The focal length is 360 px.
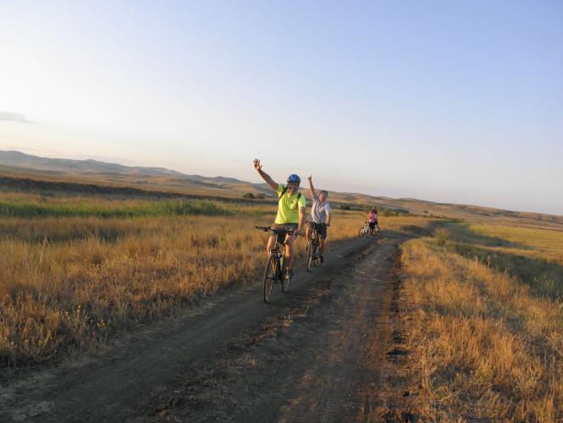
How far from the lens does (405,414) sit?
3.64m

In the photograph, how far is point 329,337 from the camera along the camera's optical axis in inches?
224

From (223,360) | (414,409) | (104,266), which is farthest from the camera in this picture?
(104,266)

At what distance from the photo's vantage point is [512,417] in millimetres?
3700

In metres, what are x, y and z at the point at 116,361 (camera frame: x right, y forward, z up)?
(-1.99, 4.29, -1.82)

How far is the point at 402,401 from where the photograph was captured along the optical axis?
12.9 ft

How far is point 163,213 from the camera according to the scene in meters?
24.5

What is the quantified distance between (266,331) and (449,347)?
2.74 meters

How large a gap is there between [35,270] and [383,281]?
28.6ft

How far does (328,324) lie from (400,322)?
1.46m

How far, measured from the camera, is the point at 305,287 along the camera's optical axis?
362 inches

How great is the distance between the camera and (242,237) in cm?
1506

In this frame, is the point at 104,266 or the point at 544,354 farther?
the point at 104,266

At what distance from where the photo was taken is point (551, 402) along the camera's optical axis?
3.79 m

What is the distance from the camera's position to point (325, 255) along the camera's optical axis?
49.8 ft

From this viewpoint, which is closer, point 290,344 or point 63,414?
point 63,414

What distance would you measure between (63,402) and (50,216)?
17086 millimetres

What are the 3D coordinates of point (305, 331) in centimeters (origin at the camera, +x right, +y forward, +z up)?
(39, 590, -198)

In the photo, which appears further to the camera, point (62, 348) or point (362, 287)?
point (362, 287)

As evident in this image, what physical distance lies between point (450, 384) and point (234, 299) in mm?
4321

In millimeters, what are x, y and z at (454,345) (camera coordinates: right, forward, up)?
(2566, 5320, -1997)

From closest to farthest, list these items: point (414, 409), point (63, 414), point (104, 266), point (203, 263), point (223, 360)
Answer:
point (63, 414), point (414, 409), point (223, 360), point (104, 266), point (203, 263)

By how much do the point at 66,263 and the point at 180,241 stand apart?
172 inches
